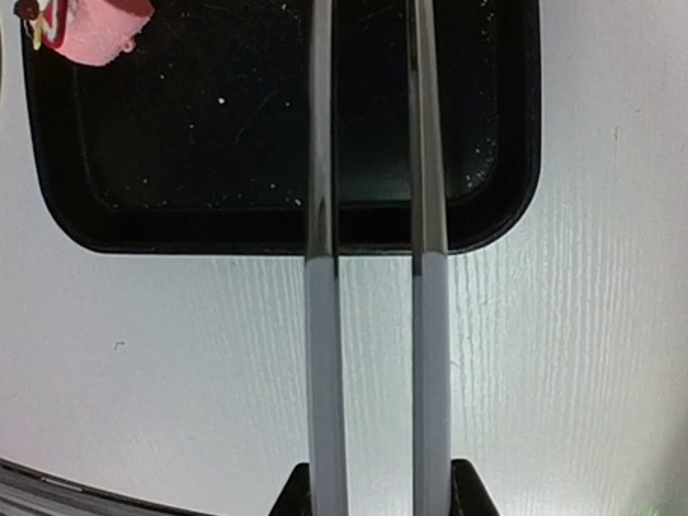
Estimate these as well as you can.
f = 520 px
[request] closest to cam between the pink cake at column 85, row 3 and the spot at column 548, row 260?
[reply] The pink cake at column 85, row 3.
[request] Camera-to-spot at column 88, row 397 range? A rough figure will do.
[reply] 32 centimeters.
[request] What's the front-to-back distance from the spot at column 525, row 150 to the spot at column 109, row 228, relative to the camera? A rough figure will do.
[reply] 6 centimeters.
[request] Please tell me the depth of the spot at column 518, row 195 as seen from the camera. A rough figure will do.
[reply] 19 centimeters.
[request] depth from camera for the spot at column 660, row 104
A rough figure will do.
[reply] 19 centimeters.
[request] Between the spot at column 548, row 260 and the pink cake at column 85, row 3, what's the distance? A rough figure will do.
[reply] 23 centimeters.
